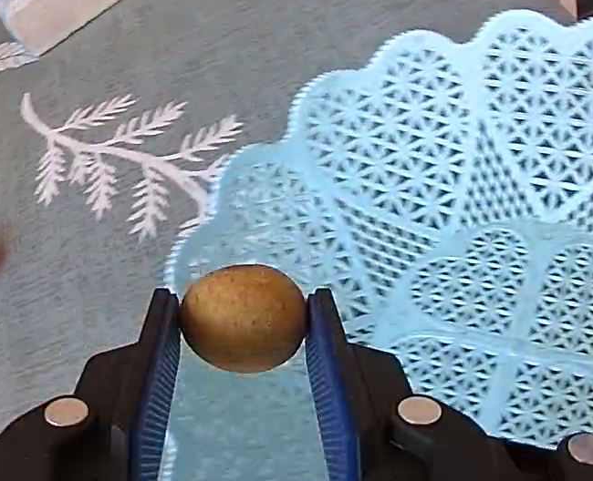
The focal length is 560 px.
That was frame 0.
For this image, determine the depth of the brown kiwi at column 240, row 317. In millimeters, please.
113
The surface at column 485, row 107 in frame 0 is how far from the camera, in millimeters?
203
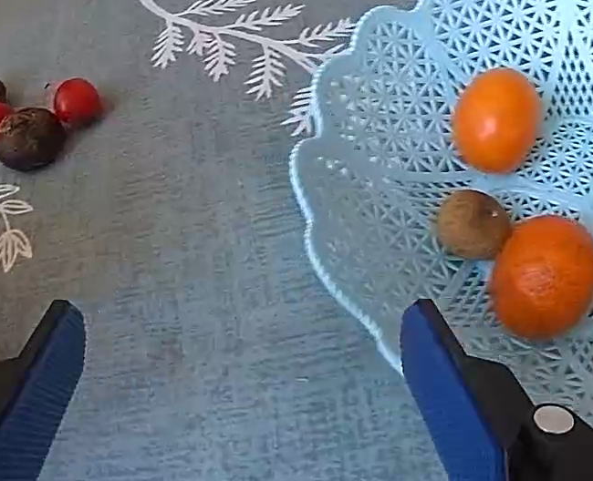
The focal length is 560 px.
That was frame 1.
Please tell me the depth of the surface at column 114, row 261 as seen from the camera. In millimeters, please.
231
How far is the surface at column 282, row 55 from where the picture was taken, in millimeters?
295
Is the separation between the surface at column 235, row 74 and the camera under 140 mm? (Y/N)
N
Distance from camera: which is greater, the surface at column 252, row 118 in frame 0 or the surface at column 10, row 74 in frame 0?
surface at column 10, row 74 in frame 0
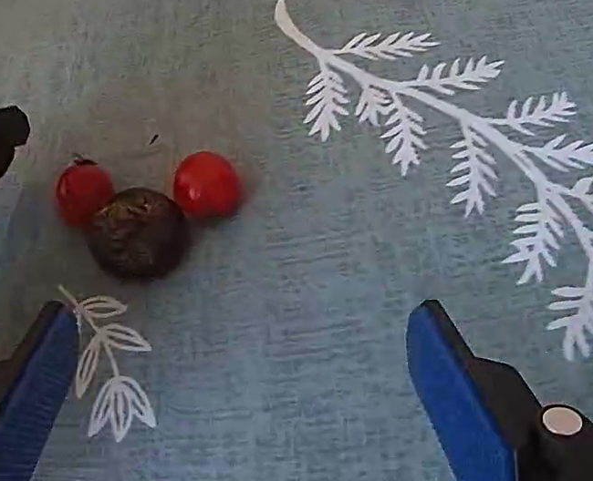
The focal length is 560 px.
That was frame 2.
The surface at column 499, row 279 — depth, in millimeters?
189
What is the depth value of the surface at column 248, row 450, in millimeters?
175
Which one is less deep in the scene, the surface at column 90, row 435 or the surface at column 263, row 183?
surface at column 90, row 435
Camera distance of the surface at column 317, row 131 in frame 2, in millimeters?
242
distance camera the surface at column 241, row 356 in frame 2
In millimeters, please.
194
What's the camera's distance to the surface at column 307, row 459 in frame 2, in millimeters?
170
